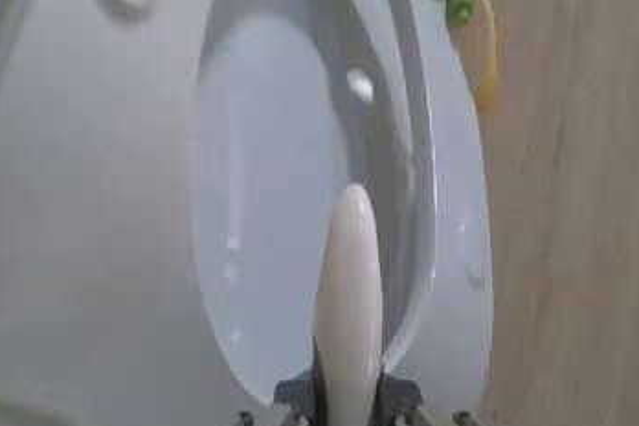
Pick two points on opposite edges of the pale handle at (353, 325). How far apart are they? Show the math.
True size ≈ 2.2 cm
Endpoints: (314, 325), (382, 325)
Size in the image = 382 − 314 = 68 px
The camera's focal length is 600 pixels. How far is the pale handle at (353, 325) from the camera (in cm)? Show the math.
Distance = focal length × true size / size in the image = 600 × 2.2 / 68 = 19.4 cm
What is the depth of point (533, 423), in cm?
75.8
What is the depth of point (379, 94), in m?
0.503
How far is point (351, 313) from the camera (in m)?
0.195
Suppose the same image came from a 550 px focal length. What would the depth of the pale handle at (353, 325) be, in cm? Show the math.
Distance = focal length × true size / size in the image = 550 × 2.2 / 68 = 17.8 cm
